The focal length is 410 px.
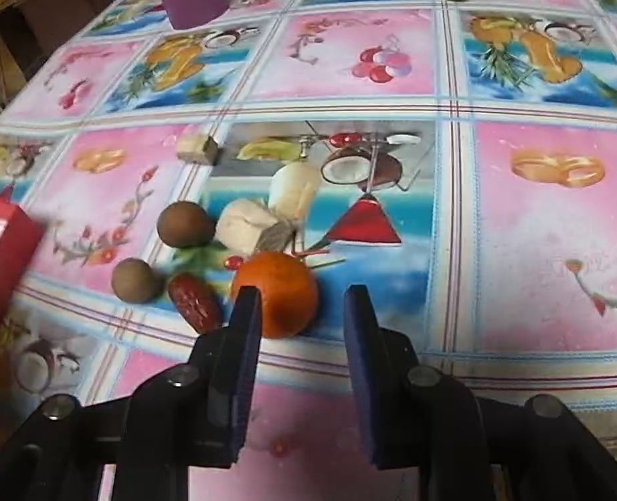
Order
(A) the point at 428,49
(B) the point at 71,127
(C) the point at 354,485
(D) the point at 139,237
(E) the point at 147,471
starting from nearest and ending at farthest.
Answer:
(E) the point at 147,471 → (C) the point at 354,485 → (D) the point at 139,237 → (A) the point at 428,49 → (B) the point at 71,127

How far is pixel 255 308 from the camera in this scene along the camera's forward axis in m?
0.111

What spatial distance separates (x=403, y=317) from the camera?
16.0 centimetres

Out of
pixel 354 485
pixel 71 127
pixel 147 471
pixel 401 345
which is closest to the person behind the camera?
pixel 147 471

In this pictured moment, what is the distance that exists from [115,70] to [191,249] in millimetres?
262

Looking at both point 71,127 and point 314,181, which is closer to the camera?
point 314,181

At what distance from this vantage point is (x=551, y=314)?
144mm

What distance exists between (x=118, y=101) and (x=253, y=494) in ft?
1.011

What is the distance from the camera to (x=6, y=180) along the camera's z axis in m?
0.282

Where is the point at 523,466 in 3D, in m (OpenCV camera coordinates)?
(0.039, 0.041, 0.060)

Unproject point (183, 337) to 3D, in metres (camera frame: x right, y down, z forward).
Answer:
(-0.055, 0.040, 0.174)

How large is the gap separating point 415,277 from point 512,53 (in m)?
0.187

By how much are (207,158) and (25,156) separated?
0.692 feet

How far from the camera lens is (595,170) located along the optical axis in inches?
6.80

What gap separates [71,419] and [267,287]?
9.1 centimetres

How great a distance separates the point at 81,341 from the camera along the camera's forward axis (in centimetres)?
18.3

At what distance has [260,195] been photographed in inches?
8.30

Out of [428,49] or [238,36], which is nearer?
[428,49]

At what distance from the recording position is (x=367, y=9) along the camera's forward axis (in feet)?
1.002

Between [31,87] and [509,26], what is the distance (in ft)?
1.595

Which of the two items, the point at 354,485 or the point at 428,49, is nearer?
the point at 354,485

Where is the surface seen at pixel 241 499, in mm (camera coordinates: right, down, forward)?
(-24, 94, 132)

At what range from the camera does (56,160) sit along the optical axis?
0.278 metres
